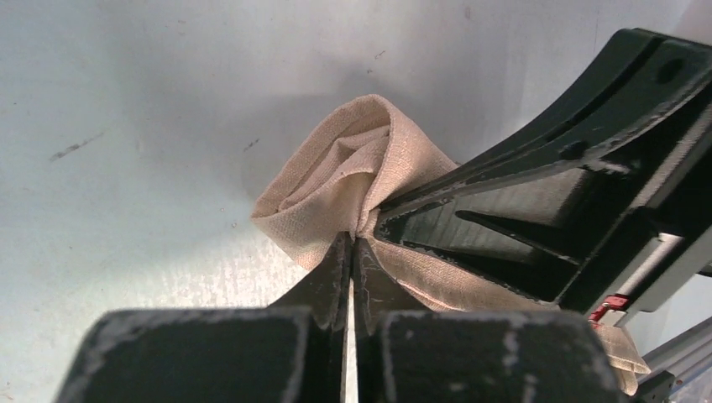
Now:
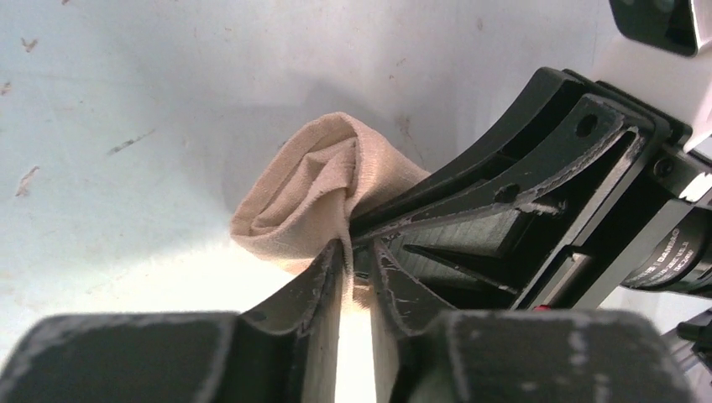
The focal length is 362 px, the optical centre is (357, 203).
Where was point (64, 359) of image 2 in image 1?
on the gripper
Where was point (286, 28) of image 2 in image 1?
[249, 19]
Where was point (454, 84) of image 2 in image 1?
[440, 78]
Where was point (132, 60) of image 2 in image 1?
[72, 56]
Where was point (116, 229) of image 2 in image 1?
[64, 241]
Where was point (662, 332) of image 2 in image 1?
[673, 334]
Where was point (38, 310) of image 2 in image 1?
out of view
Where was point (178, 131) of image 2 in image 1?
[130, 134]
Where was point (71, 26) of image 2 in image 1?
out of view
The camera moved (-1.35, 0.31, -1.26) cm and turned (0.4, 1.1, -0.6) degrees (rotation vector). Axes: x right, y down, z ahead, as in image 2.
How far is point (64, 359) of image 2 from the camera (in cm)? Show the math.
Same point in image 1: it moves with the camera, so can't triangulate
Depth ≈ 3.1 cm
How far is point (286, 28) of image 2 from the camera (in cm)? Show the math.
Same point in image 1: (249, 19)
Lens distortion: small
Without the rotation = (249, 19) rotated by (-0.4, -1.1, 0.6) degrees = (244, 20)
Disparity in x = 244 − 286 = -42 px
Pixels from centre = 244 − 357 = -113 px
Depth = (focal length × move right − pixels from centre × move ahead) / disparity = (362 × (-1.35) − (-113) × (-1.26)) / (-42) = (-488.7 − 142.38) / (-42) = -631.08 / (-42) = 15.0 cm
